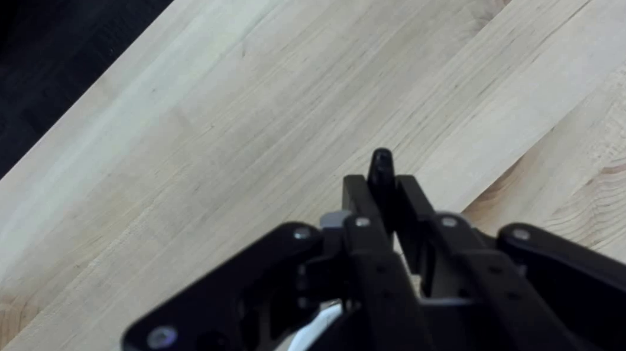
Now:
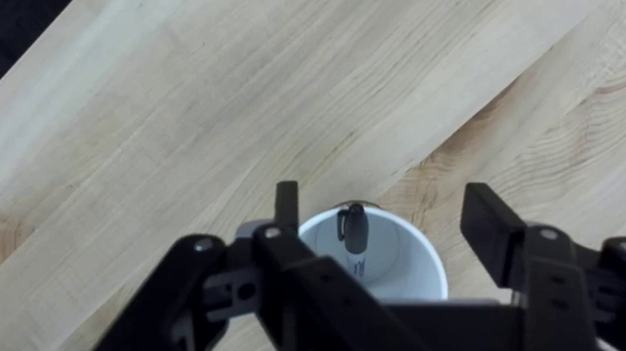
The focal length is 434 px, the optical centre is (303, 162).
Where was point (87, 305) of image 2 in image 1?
out of view
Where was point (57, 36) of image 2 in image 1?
[73, 121]
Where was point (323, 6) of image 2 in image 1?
[326, 90]
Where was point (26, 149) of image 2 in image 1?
[37, 229]
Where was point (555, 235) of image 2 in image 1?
on the gripper
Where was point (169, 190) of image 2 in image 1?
[174, 270]
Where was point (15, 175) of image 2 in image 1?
[25, 255]
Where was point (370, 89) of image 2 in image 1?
hidden
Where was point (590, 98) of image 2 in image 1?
[597, 178]
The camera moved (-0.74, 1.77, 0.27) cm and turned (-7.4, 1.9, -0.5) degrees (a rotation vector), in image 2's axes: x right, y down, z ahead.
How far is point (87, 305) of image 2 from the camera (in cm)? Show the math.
Same point in image 1: out of view, so can't triangulate
Depth: about 35.7 cm
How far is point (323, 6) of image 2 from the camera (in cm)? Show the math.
Same point in image 1: (326, 90)
Lens distortion: small
Without the rotation = (326, 90) rotated by (7.4, -1.9, 0.5) degrees = (313, 31)
Disparity in y = 31 - 6 = 25 px
Pixels from centre = 31 - 162 = -131 px
Depth = (focal length * move down - pixels from centre * move ahead) / disparity = (434 * 1.77 - (-131) * 0.27) / 25 = (768.18 - (-35.37)) / 25 = 803.55 / 25 = 32.1 cm
